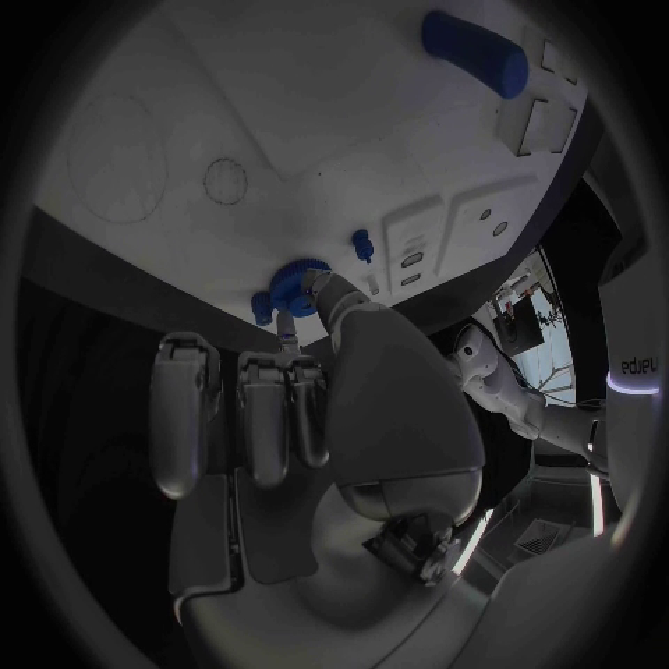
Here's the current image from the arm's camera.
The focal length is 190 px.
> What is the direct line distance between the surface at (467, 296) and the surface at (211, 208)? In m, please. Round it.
0.48 m.
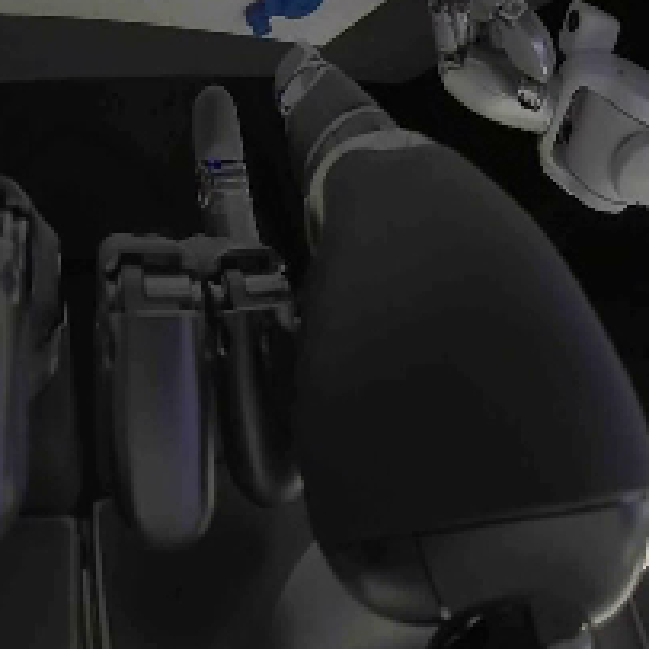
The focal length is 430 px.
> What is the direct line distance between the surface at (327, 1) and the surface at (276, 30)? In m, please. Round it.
0.06 m.
